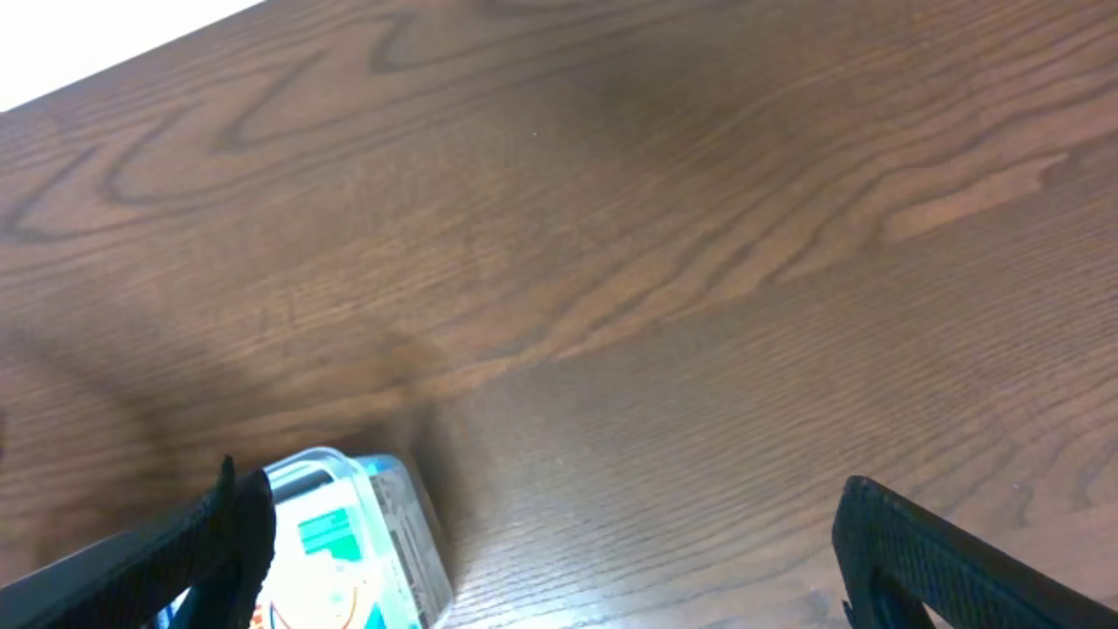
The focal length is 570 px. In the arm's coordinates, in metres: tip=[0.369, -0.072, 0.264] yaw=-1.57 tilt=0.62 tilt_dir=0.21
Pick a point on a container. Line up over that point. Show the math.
Container: at (358, 573)
Where the gripper would land: (619, 442)
Error right in the picture ≈ -0.148 m
Error up in the picture ≈ -0.074 m
Picture right, in the arm's axes = (cos(yaw), sin(yaw)) = (cos(-1.57), sin(-1.57)) = (0.001, -1.000)
Picture up, in the arm's axes = (-sin(yaw), cos(yaw)) = (1.000, 0.001)
Move = error right × picture right + error up × picture up = -0.148 × (0.001, -1.000) + (-0.074) × (1.000, 0.001) = (-0.074, 0.148) m
New position = tip + move = (0.369, -0.072) + (-0.074, 0.148) = (0.295, 0.076) m
Distance to move = √((-0.074)² + 0.148²) = 0.165 m
Lined up before moving (within 0.02 m)? 0.165 ≥ 0.02, so no
